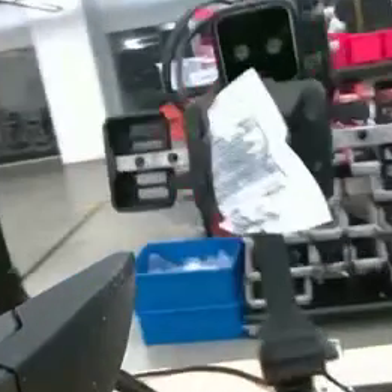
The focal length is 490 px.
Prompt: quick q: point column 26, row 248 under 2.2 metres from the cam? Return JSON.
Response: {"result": false}

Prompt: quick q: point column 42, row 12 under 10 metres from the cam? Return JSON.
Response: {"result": true}

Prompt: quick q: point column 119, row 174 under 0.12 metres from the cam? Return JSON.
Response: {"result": false}

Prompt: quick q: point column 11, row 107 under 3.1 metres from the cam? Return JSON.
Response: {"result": false}

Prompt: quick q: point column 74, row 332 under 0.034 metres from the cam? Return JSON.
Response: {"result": false}

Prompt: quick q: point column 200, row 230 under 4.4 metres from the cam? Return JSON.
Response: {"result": true}

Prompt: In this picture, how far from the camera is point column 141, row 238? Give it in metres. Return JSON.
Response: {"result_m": 3.94}

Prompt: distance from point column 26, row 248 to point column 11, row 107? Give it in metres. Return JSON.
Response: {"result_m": 2.54}

